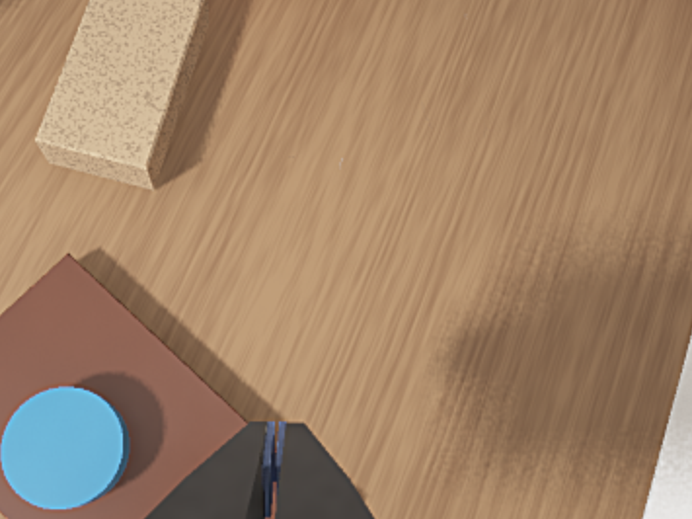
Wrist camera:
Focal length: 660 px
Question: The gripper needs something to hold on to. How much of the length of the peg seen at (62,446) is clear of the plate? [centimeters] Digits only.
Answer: 1

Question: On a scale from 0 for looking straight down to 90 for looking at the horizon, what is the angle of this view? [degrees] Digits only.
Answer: 20

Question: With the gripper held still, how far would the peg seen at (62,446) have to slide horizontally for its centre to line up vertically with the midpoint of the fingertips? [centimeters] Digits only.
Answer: 6

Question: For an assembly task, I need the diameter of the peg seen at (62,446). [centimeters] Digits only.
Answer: 3

